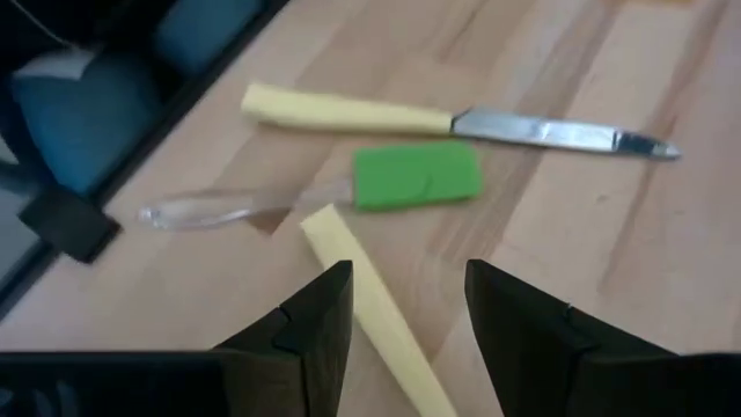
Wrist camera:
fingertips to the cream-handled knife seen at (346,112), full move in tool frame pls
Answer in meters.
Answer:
The gripper should go 0.024 meters left, 0.035 meters up and 0.105 meters forward.
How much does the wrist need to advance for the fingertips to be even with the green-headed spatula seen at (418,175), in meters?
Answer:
Approx. 0.082 meters.
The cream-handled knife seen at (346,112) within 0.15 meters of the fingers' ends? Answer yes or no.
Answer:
Yes
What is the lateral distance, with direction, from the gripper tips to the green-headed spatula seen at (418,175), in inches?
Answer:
0.5 inches right, approximately.
